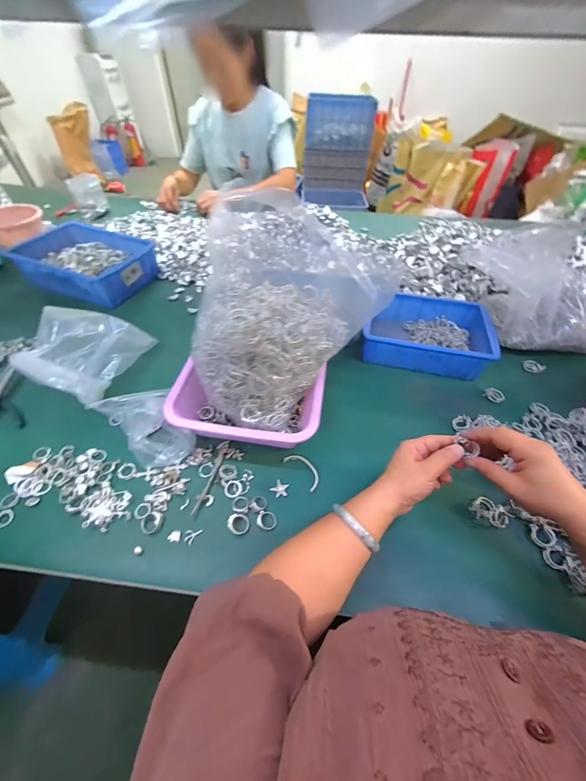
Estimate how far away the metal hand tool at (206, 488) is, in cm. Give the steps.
Opposite edges: (224, 449), (192, 517)
Actual span parallel to the image plane ≈ 10.9 cm
Apparent span = √((224 - 192)² + (517 - 449)²) = 75 px
Focal length ≈ 290 px
Distance = focal length × actual span / apparent span = 290 × 10.9 / 75 = 42.1 cm
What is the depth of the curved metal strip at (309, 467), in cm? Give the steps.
Opposite edges: (287, 456), (316, 489)
Actual span parallel to the image plane ≈ 6.7 cm
Apparent span = √((316 - 287)² + (489 - 456)²) = 44 px
Distance = focal length × actual span / apparent span = 290 × 6.7 / 44 = 44.2 cm
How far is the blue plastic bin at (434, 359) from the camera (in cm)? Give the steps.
Opposite edges: (362, 330), (500, 351)
Actual span parallel to the image plane ≈ 29.2 cm
Apparent span = √((500 - 362)² + (351 - 330)²) = 140 px
Distance = focal length × actual span / apparent span = 290 × 29.2 / 140 = 60.5 cm
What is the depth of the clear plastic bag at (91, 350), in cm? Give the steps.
Opposite edges: (42, 310), (134, 363)
Actual span parallel to the image plane ≈ 18.9 cm
Apparent span = √((134 - 42)² + (363 - 310)²) = 106 px
Distance = focal length × actual span / apparent span = 290 × 18.9 / 106 = 51.7 cm
